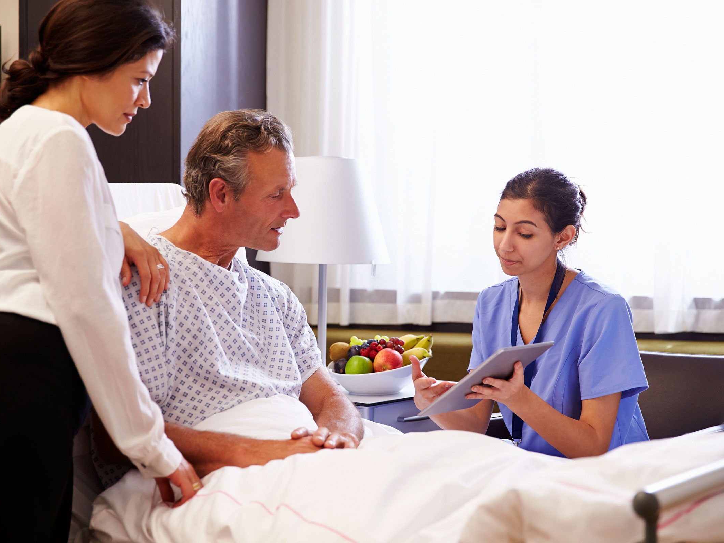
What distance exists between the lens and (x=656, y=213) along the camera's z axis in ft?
9.18

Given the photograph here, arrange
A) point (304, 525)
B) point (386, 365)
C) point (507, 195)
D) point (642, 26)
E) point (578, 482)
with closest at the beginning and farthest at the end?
point (578, 482) → point (304, 525) → point (507, 195) → point (386, 365) → point (642, 26)

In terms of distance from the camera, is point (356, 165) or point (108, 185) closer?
point (108, 185)

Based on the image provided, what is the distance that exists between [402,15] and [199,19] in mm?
940

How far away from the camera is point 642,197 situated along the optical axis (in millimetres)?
2836

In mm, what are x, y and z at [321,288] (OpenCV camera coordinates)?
(-155, 66, 2535)

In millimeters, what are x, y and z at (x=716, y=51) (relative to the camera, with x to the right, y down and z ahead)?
(1443, -894, 2757)

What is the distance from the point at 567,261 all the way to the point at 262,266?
1452mm

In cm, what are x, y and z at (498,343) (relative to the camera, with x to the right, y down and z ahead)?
(40, 21, 196)

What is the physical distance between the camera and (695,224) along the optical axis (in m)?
2.78

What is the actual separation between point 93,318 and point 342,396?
850 millimetres

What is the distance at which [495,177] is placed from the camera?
303 cm

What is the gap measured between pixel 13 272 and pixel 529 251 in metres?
1.26

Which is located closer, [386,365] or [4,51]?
[386,365]

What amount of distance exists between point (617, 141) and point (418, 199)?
35.0 inches

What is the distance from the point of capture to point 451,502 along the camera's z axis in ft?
3.41

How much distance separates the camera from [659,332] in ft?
9.22

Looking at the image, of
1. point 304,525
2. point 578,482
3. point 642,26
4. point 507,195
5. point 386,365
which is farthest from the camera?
point 642,26

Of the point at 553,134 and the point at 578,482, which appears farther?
the point at 553,134

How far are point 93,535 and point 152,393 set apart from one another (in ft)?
0.97

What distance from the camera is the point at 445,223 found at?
311 centimetres

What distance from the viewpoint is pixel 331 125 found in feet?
10.7

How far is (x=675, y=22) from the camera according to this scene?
279 centimetres
